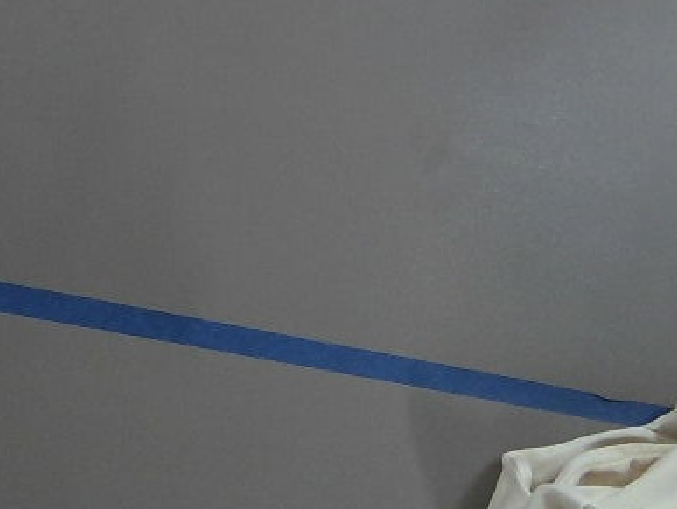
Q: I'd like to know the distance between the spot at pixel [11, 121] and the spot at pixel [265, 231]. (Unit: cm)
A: 9.7 centimeters
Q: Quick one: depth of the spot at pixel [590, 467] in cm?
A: 29.6 centimeters
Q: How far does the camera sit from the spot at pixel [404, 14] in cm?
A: 33.5 centimeters
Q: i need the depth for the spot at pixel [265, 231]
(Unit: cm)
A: 29.7 centimeters
